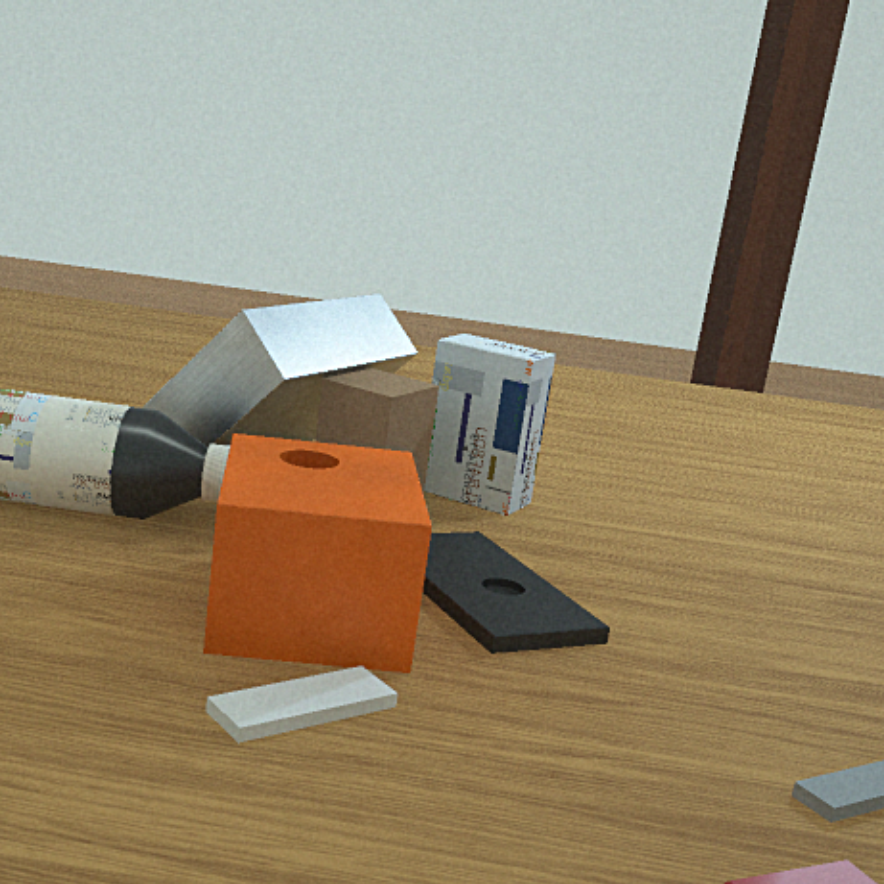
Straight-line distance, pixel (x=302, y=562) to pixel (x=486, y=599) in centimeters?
around 11.6 cm

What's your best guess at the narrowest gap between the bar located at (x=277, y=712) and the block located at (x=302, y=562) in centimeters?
around 1.0 cm

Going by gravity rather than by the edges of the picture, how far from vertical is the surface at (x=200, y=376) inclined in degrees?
around 0°

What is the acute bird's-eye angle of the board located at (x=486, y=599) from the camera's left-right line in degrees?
around 62°

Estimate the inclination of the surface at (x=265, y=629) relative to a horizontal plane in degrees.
around 90°

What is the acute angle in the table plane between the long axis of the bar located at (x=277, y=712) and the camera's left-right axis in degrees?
around 39°

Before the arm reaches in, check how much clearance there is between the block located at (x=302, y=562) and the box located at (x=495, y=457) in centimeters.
around 13.4 cm

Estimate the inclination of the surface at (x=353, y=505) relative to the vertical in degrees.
around 90°

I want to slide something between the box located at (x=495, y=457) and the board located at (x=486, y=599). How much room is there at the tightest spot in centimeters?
around 6.0 cm

